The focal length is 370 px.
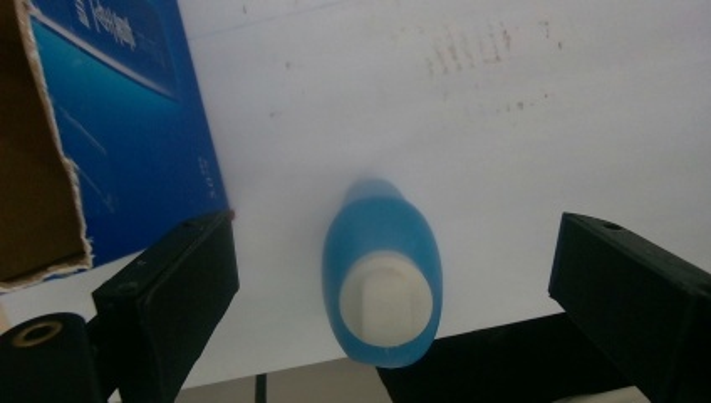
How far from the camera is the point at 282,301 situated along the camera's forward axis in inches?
12.53

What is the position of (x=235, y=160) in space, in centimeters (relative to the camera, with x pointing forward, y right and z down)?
(30.9, -10.2, -3.5)

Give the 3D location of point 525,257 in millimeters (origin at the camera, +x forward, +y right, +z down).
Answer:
(335, 157, 51)

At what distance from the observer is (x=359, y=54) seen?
301mm

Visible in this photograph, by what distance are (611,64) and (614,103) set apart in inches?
1.34

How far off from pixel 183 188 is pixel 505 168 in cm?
26.2

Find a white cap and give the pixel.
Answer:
(383,274)

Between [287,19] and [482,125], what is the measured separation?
0.186 meters

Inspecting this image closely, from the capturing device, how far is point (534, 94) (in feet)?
1.050

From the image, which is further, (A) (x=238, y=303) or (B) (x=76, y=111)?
(A) (x=238, y=303)

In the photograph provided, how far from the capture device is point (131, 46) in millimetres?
208

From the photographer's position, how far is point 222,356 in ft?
1.062

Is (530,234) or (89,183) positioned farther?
(530,234)

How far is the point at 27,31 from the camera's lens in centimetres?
13.7

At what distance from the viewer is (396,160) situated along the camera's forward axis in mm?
311

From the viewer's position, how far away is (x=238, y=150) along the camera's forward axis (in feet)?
1.012

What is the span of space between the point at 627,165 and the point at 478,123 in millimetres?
150

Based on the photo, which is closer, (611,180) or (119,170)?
(119,170)
